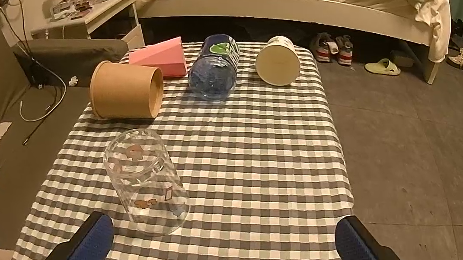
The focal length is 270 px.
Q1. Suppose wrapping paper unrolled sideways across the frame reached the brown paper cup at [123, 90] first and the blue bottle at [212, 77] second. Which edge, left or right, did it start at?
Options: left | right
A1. left

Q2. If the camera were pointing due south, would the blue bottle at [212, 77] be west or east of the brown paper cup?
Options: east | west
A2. west

